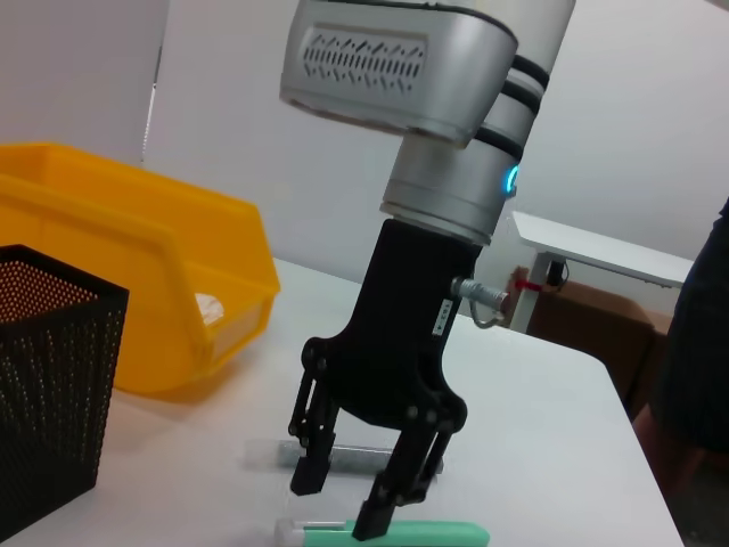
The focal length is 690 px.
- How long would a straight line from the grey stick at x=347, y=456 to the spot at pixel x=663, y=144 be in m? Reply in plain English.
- approx 2.59 metres
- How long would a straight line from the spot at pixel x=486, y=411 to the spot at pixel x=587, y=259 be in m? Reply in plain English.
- approx 1.48 metres
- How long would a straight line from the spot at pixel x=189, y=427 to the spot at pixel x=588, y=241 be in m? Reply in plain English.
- approx 2.00 metres
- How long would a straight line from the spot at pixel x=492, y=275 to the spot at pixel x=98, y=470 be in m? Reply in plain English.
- approx 2.64 metres
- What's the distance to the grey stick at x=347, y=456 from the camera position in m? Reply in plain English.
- The depth is 0.43 metres.
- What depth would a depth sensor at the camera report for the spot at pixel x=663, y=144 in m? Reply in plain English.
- Depth: 2.66 metres.
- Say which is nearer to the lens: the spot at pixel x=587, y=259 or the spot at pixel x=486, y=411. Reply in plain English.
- That would be the spot at pixel x=486, y=411.
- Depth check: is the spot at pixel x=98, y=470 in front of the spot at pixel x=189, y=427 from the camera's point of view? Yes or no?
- yes
